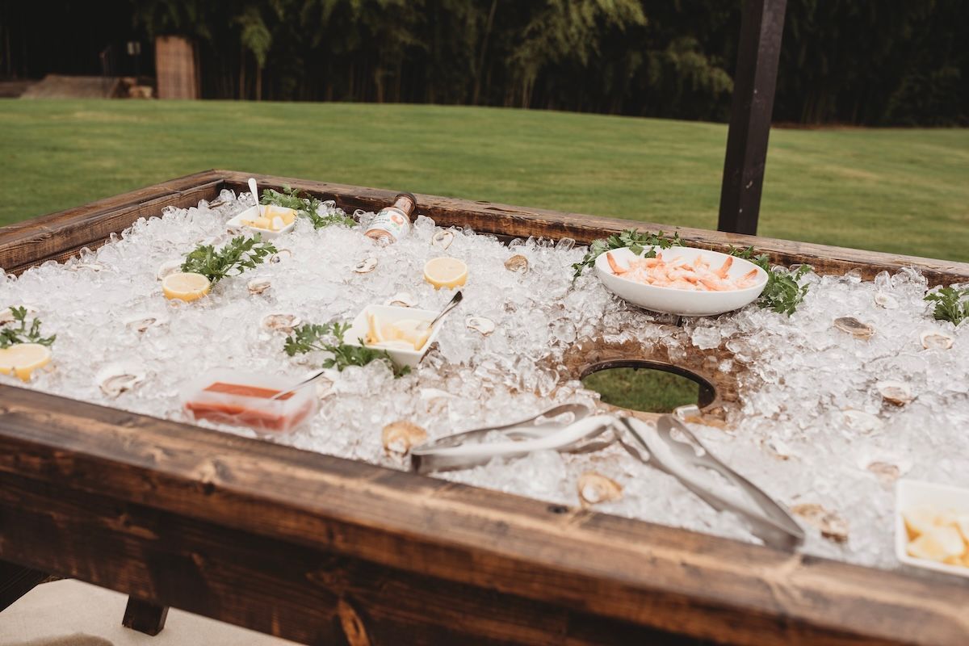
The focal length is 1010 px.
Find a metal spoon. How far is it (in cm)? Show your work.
Position in the image: (296, 385)
Opposite edges: (270, 400), (325, 371)
Size in the image = √((325 - 270)² + (400 - 371)²) = 62 px
True size ≈ 6.7 cm
Depth = focal length · true size / size in the image = 1010 · 6.7 / 62 = 109.1 cm
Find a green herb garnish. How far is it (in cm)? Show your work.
Position in the image: (336, 349)
Opposite edges: (289, 336), (410, 368)
Size in the image = √((410 - 289)² + (368 - 336)²) = 125 px
True size ≈ 15.2 cm
Depth = focal length · true size / size in the image = 1010 · 15.2 / 125 = 122.8 cm
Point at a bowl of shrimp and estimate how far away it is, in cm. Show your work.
Position in the image: (681, 280)
Opposite edges: (596, 272), (765, 286)
Size in the image = √((765 - 596)² + (286 - 272)²) = 170 px
True size ≈ 24.1 cm
Depth = focal length · true size / size in the image = 1010 · 24.1 / 170 = 143.2 cm
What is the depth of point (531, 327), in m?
1.382
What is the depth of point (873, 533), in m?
0.959
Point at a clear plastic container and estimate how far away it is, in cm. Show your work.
Position in the image: (249, 401)
Opposite edges: (182, 392), (319, 408)
Size in the image = √((319 - 182)² + (408 - 392)²) = 138 px
True size ≈ 14.5 cm
Depth = focal length · true size / size in the image = 1010 · 14.5 / 138 = 106.1 cm
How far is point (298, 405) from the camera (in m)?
1.063
